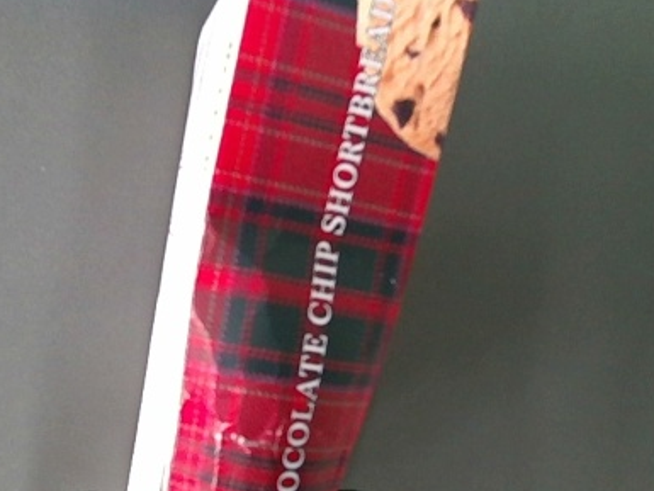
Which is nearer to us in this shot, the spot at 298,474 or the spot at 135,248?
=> The spot at 298,474.
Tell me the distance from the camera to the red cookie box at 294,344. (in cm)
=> 11.5 centimeters.
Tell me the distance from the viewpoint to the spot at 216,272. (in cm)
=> 11.2 centimeters.
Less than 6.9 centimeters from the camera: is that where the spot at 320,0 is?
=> No.
